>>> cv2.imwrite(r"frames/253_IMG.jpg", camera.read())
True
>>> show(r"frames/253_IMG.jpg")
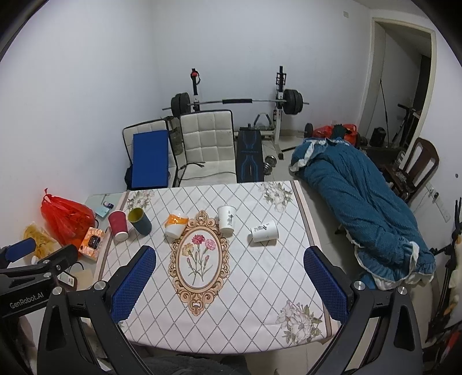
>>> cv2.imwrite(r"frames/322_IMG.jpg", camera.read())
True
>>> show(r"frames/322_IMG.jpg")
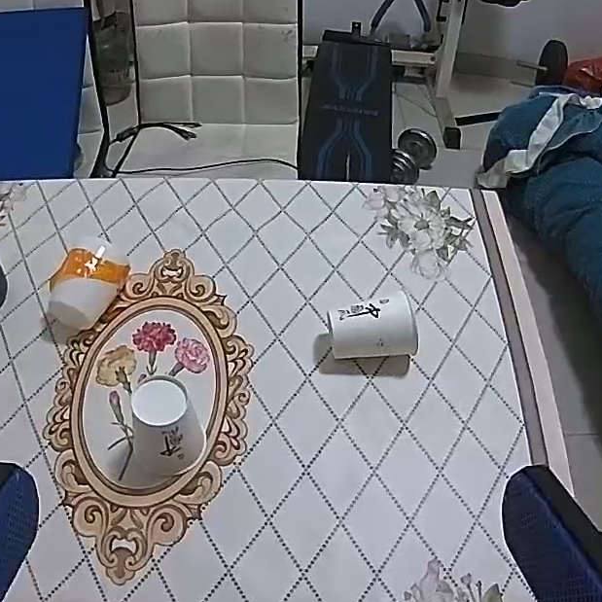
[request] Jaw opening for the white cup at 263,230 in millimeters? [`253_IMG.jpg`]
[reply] 64
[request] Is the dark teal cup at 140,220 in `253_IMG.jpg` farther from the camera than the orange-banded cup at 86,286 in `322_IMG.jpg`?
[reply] Nope.
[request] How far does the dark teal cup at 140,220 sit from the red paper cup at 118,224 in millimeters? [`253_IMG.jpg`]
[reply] 132
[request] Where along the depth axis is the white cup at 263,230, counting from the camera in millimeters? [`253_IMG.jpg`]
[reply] 601
